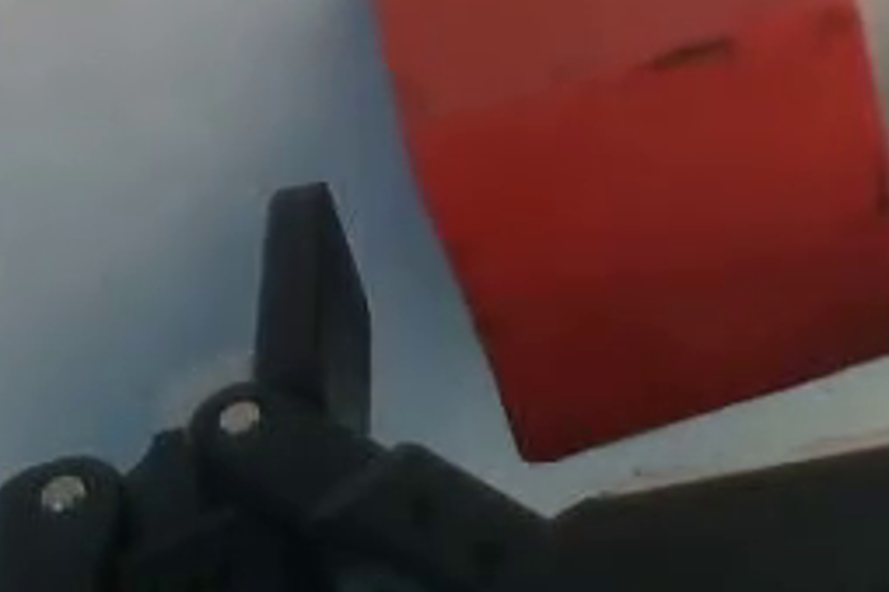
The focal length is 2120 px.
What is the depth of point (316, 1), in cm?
25.9
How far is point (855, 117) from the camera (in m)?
0.219
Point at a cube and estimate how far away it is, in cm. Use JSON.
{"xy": [638, 124], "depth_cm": 21.7}
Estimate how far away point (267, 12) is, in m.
0.259
